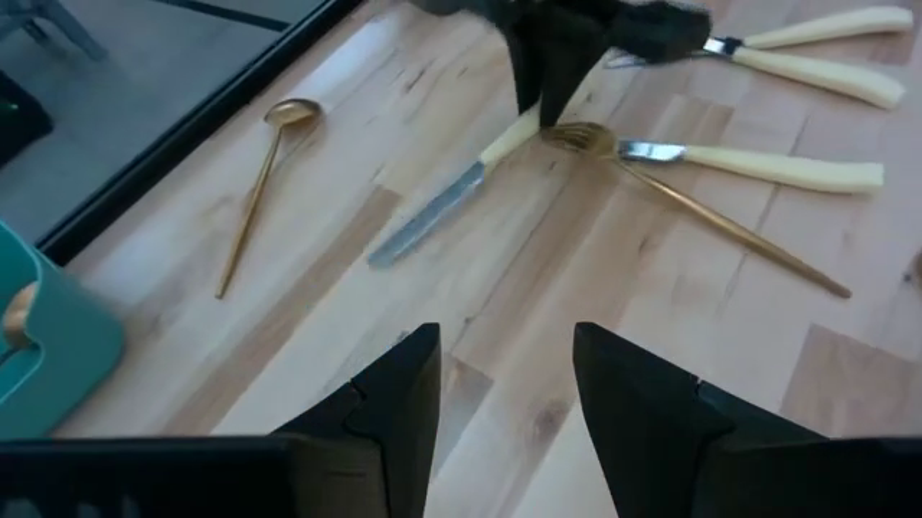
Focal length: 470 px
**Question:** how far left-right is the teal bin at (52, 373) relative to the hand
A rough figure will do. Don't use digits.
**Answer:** Left: twenty-six centimetres.

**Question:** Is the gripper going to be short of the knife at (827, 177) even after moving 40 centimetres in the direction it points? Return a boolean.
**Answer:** False

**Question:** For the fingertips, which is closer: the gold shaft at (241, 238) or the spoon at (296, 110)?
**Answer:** The gold shaft.

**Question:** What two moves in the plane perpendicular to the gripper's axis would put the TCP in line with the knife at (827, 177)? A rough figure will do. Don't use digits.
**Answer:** Right: twenty-one centimetres and up: one centimetre.

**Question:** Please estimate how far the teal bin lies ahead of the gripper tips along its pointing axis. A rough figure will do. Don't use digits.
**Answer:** Fourteen centimetres.

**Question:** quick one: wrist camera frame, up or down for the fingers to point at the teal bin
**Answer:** Down.

